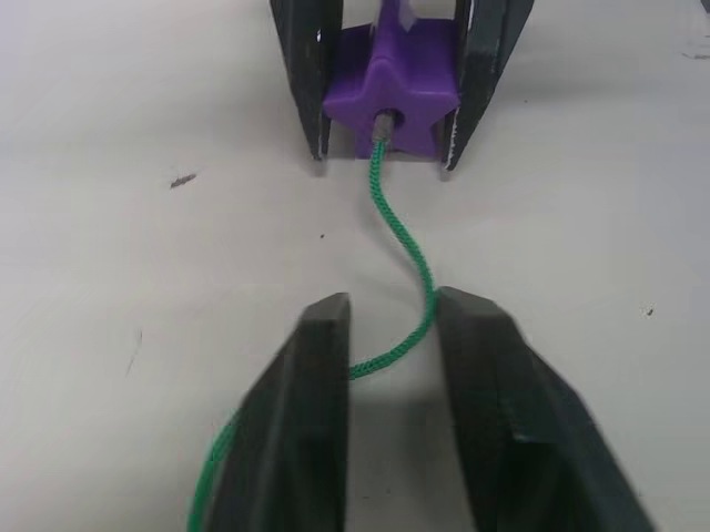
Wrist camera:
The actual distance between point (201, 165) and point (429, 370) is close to 85 mm.
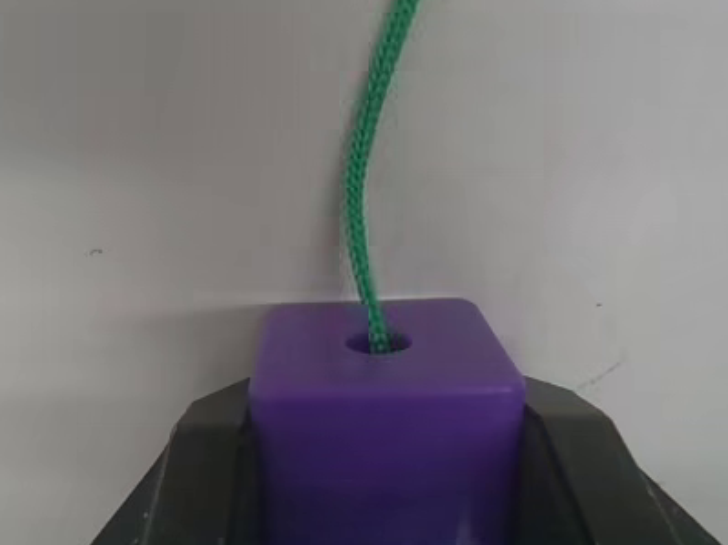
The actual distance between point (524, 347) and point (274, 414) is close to 40 mm.
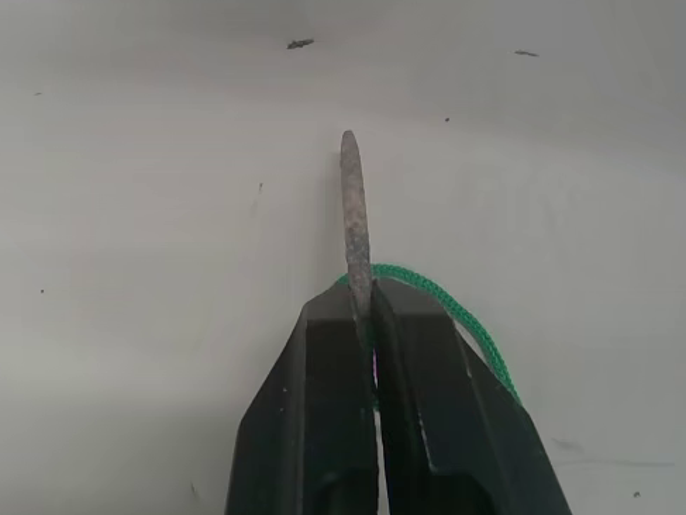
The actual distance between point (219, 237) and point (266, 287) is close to 15 mm.
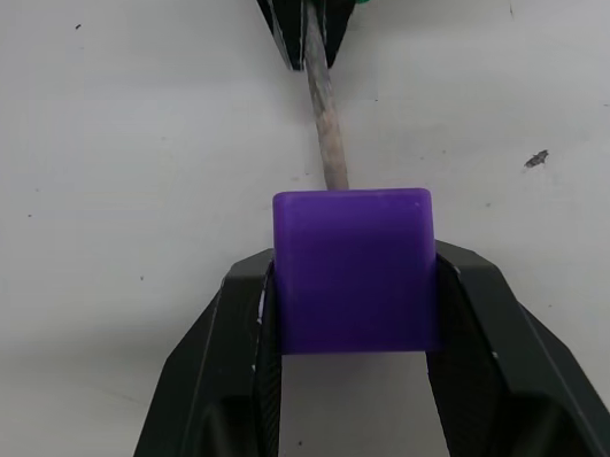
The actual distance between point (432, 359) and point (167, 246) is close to 64 mm.
